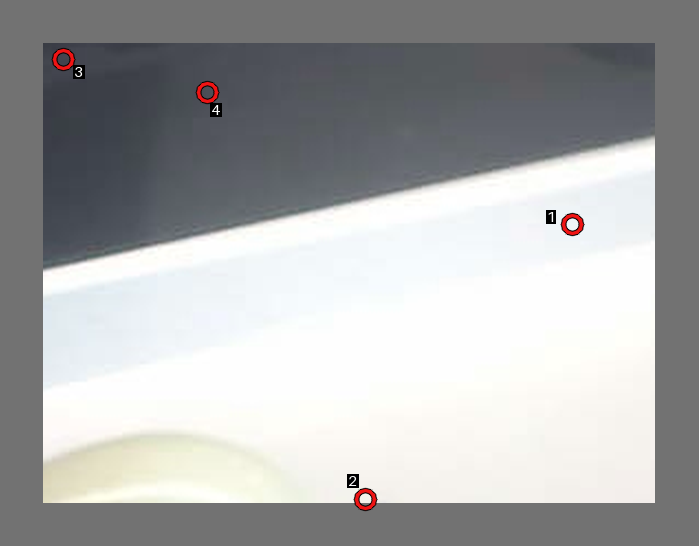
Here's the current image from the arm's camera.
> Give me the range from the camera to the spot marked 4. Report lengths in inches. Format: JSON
{"estimate_in": 17.7}
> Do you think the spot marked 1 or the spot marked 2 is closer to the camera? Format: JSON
{"estimate": "spot marked 2"}
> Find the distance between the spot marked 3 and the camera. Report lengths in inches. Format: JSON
{"estimate_in": 17.1}
